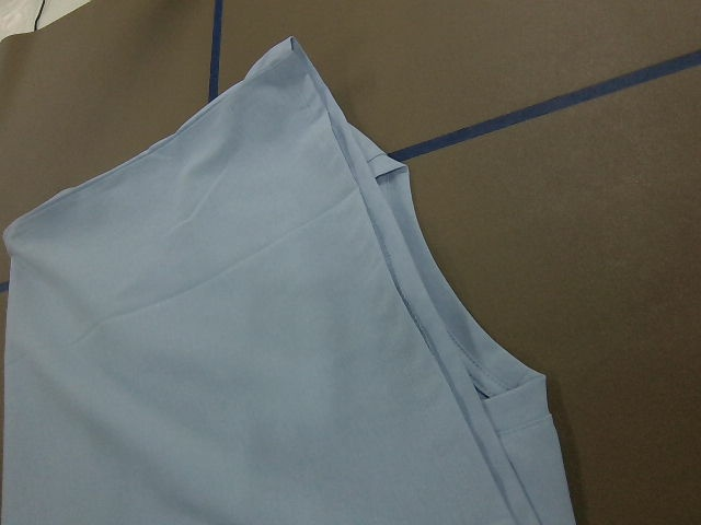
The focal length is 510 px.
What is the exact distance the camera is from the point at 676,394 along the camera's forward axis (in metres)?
0.23

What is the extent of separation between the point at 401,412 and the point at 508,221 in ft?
0.42

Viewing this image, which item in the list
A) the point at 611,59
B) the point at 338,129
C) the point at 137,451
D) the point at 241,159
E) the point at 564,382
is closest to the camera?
the point at 564,382

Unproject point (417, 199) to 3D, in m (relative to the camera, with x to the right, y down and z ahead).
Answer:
(0.043, -0.040, 0.330)

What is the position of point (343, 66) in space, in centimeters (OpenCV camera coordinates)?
(-0.7, -15.8, 41.1)

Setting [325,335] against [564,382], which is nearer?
[564,382]

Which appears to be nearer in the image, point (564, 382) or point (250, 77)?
point (564, 382)

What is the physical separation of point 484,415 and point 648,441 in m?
0.07

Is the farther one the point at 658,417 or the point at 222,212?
the point at 222,212

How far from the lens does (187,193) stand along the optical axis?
420 mm

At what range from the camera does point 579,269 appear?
27.1cm

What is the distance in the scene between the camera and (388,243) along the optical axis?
0.32m

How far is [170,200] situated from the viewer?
42.5cm

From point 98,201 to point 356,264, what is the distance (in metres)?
0.28

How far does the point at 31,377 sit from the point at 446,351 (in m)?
0.33

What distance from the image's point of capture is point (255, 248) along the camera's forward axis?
367 mm

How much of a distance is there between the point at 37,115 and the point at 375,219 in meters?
0.48

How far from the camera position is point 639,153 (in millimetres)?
283

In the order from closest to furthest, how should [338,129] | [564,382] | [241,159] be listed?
1. [564,382]
2. [338,129]
3. [241,159]

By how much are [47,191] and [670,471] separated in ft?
1.83

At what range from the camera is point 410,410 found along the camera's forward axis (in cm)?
27.5

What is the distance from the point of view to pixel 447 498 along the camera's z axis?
0.25 m

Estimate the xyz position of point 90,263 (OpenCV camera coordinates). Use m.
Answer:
(-0.222, 0.002, 0.430)
